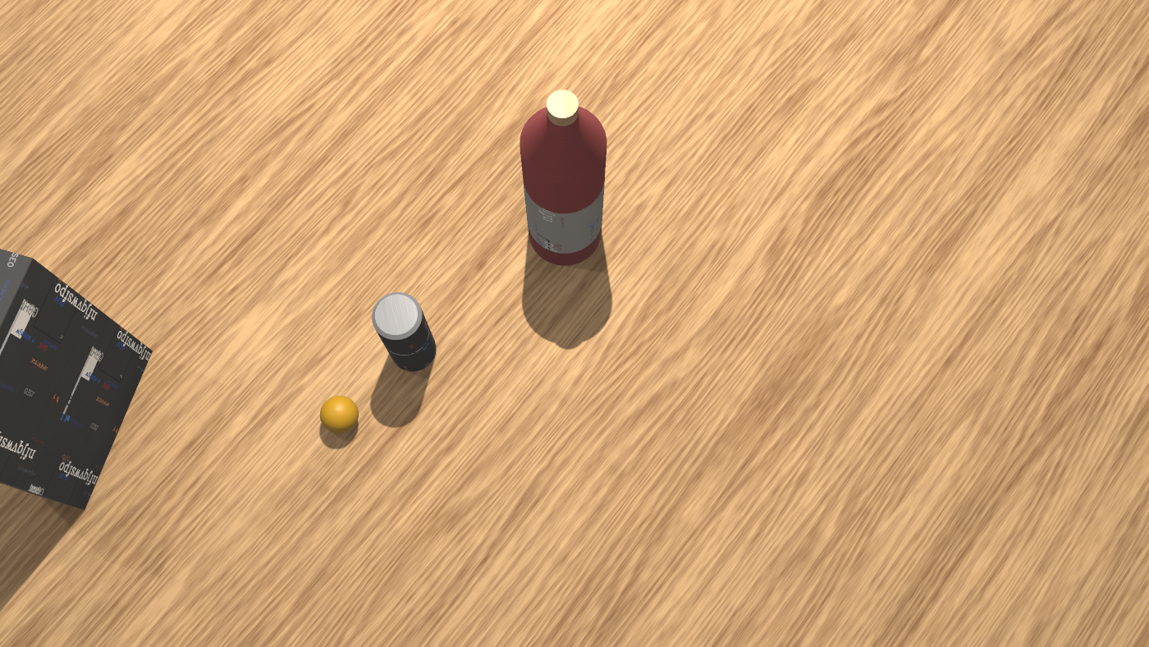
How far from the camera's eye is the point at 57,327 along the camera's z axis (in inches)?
41.97

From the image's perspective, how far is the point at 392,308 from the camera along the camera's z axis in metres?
1.155

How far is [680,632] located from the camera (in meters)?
1.184

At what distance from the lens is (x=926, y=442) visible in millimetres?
1248

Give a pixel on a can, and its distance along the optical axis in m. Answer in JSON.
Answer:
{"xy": [404, 331], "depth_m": 1.147}

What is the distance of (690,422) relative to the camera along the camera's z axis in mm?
1255

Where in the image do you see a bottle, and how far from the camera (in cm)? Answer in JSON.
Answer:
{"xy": [564, 179], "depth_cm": 108.9}

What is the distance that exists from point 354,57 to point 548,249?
37.7 cm

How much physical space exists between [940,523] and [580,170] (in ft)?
1.852

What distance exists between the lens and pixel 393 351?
1.194m

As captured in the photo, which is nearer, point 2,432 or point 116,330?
point 2,432

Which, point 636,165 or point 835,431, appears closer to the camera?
point 835,431

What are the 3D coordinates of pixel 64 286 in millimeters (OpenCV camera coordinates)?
(-492, -36, 1059)

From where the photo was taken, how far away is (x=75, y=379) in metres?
1.128

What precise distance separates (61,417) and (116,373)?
0.321ft

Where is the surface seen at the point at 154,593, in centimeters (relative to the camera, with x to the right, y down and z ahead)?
(-45.7, 29.4, 119.6)

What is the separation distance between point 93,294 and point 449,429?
1.500 feet

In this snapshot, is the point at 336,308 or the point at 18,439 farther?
the point at 336,308

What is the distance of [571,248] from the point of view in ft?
4.140
